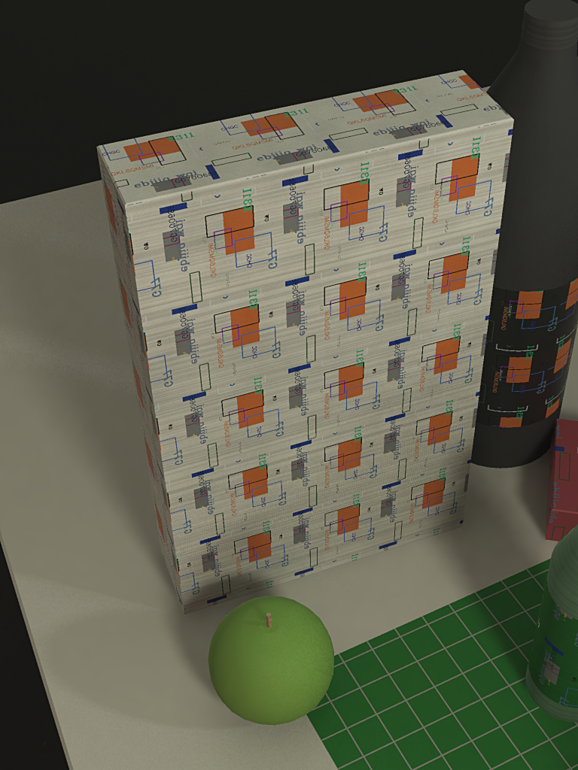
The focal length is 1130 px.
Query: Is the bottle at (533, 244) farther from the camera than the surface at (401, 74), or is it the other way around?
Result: The surface at (401, 74) is farther.
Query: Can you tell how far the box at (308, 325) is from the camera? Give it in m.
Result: I'd say 0.575 m.
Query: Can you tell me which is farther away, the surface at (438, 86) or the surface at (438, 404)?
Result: The surface at (438, 404) lies farther out.
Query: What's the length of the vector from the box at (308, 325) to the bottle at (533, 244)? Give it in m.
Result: They're about 0.159 m apart.
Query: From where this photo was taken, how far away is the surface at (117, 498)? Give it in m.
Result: Around 0.766 m.
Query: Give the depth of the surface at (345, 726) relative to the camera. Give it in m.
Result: Maybe 0.637 m.
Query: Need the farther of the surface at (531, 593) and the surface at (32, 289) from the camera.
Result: Probably the surface at (32, 289).
